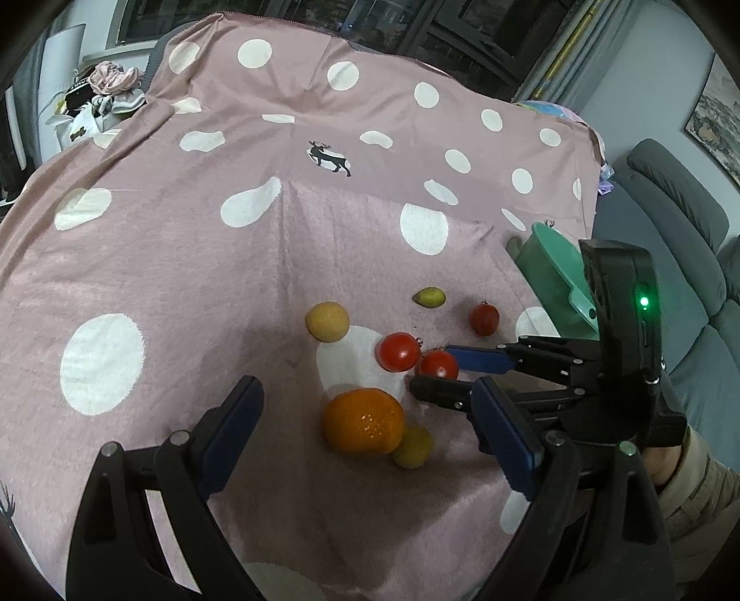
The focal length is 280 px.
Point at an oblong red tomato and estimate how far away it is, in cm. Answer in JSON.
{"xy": [484, 319], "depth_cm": 25.1}
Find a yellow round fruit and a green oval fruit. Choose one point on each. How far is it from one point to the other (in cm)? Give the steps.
Yellow round fruit: at (328, 321), depth ≈ 18.2 cm
Green oval fruit: at (430, 297), depth ≈ 24.9 cm
Gap in the image plane ≈ 8.2 cm
Depth gap = 24.9 - 18.2 = 6.7 cm
Total distance = sqrt(gap in the image plane^2 + depth gap^2) = sqrt(8.2^2 + 6.7^2) = 10.6 cm
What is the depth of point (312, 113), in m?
0.480
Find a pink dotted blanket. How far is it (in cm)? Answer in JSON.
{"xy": [194, 277], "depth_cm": 17.9}
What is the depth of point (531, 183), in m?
0.626
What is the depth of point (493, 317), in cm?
25.1
